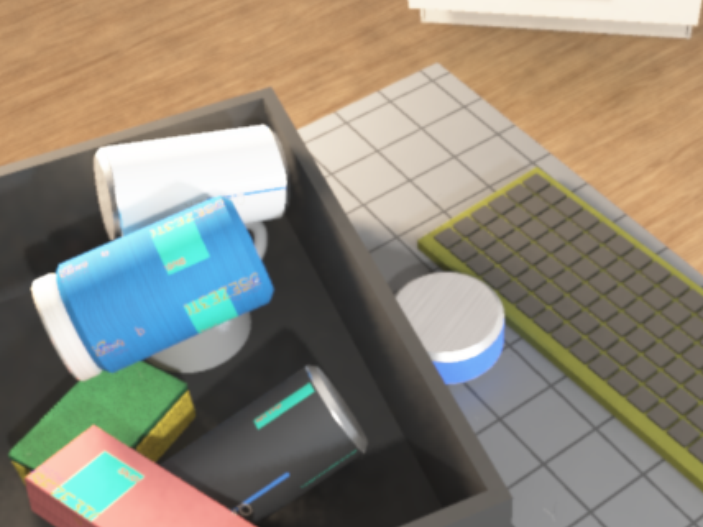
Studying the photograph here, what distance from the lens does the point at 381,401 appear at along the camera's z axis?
0.83 metres

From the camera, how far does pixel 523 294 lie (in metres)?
0.87

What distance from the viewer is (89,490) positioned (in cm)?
68.2

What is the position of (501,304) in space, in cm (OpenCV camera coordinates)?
(11.0, 3.0, 84.4)

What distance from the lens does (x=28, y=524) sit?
2.572 feet

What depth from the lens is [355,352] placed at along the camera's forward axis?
2.825 feet

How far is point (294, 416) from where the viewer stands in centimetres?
71.3

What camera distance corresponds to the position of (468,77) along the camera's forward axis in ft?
7.29

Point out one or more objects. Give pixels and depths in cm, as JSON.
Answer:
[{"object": "box", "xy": [145, 521], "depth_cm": 66.5}, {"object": "jar", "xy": [151, 289], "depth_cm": 72.8}]

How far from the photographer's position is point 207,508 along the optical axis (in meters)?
0.67

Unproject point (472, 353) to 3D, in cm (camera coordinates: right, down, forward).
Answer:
(8.5, 6.3, 81.4)
